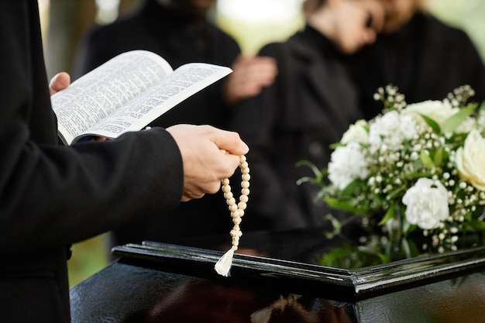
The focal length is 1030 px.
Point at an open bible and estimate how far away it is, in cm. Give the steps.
Position in the image: (127, 95)
Endpoints: (57, 117), (228, 67)
Size in pixels = √((228 - 57)² + (117 - 67)²) = 178 px
True size ≈ 22.8 cm
Depth = focal length × true size / size in pixels = 1030 × 22.8 / 178 = 131.9 cm
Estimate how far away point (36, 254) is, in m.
1.125
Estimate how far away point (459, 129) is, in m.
1.588
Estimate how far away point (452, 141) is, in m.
1.541
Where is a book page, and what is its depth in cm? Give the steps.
Position in the image: (158, 98)
Endpoints: (84, 134), (228, 67)
Size in pixels = √((228 - 84)² + (134 - 67)²) = 159 px
True size ≈ 19.3 cm
Depth = focal length × true size / size in pixels = 1030 × 19.3 / 159 = 125.0 cm
